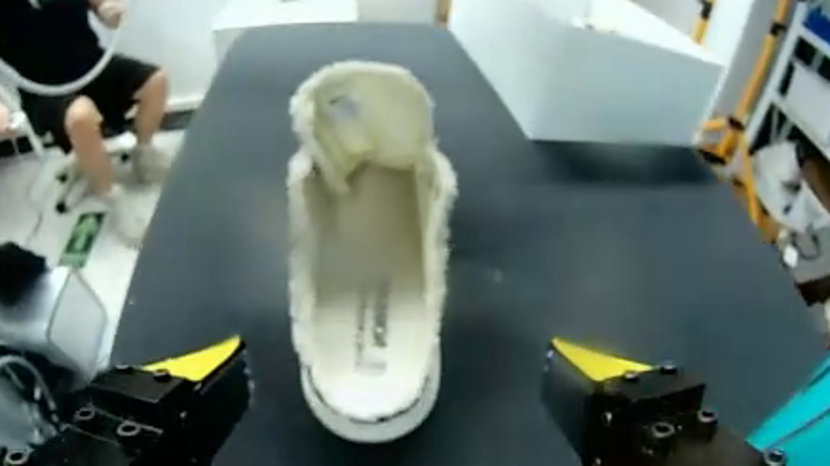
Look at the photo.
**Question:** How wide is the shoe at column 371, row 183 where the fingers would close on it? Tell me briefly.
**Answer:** Close to 3.2in.

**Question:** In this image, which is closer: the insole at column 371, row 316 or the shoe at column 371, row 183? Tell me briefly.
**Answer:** It's the insole.

